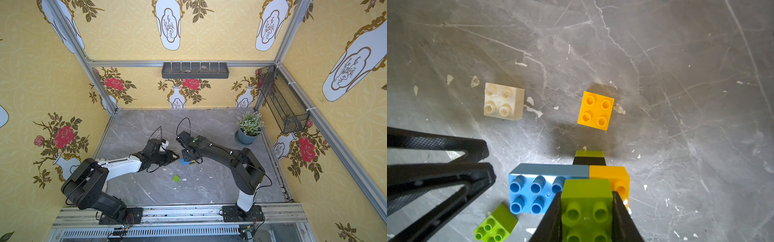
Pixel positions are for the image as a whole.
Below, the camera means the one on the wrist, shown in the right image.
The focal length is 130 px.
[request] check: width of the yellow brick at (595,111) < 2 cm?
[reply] Nope
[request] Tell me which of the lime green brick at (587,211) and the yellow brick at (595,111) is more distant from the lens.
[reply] yellow brick
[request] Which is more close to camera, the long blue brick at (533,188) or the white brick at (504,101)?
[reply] long blue brick
